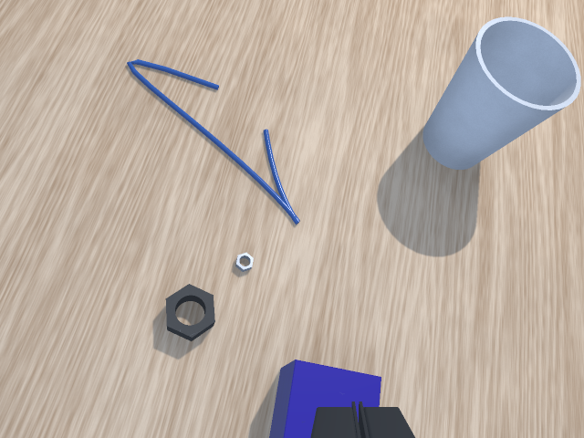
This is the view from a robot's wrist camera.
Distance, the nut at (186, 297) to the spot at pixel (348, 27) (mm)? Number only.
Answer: 255
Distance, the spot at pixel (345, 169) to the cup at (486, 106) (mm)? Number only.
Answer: 98
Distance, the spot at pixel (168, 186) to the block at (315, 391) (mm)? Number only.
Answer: 153
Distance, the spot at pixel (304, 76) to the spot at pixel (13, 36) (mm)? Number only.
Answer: 199
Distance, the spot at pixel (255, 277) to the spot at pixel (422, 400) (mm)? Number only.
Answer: 122
